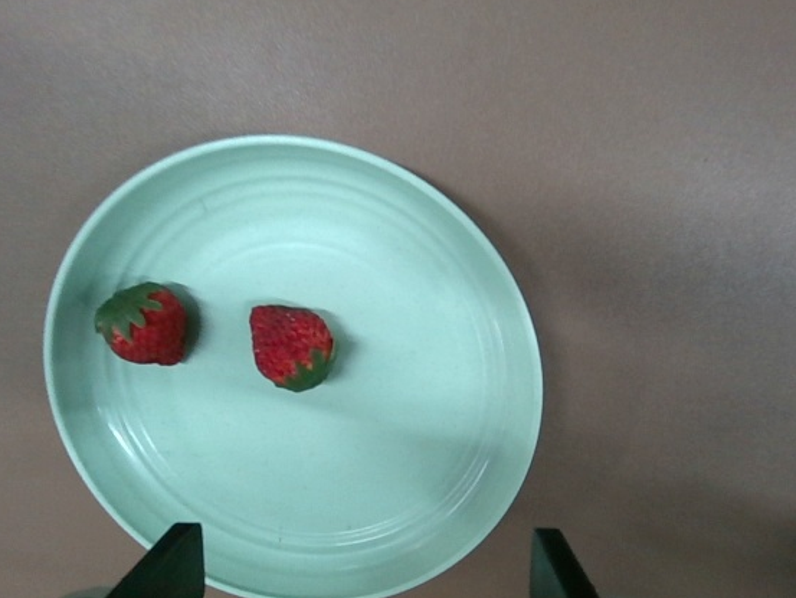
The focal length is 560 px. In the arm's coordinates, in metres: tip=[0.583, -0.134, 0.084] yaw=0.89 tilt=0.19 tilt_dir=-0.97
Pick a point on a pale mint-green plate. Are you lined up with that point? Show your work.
Pale mint-green plate: at (338, 493)
Where the gripper would land: (390, 437)
Error right in the picture ≈ -0.024 m
Error up in the picture ≈ -0.029 m
Picture right, in the arm's axes = (cos(yaw), sin(yaw)) = (cos(0.89), sin(0.89)) = (0.629, 0.777)
Picture up, in the arm's axes = (-sin(yaw), cos(yaw)) = (-0.777, 0.629)
Move = error right × picture right + error up × picture up = -0.024 × (0.629, 0.777) + (-0.029) × (-0.777, 0.629) = (0.007, -0.037) m
Goal = tip + move = (0.583, -0.134) + (0.007, -0.037) = (0.590, -0.171) m
Length of the move = √(0.007² + (-0.037)²) = 0.038 m
Lined up (within 0.02 m)? 0.038 ≥ 0.02, so no
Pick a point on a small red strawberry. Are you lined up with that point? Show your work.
Small red strawberry: at (141, 320)
Where the gripper would land: (390, 437)
Error right in the picture ≈ -0.091 m
Error up in the picture ≈ 0.059 m
Picture right, in the arm's axes = (cos(yaw), sin(yaw)) = (cos(0.89), sin(0.89)) = (0.629, 0.777)
Picture up, in the arm's axes = (-sin(yaw), cos(yaw)) = (-0.777, 0.629)
Move = error right × picture right + error up × picture up = -0.091 × (0.629, 0.777) + 0.059 × (-0.777, 0.629) = (-0.103, -0.034) m
Goal = tip + move = (0.583, -0.134) + (-0.103, -0.034) = (0.480, -0.168) m
Length of the move = √((-0.103)² + (-0.034)²) = 0.108 m
Lined up (within 0.02 m)? 0.108 ≥ 0.02, so no
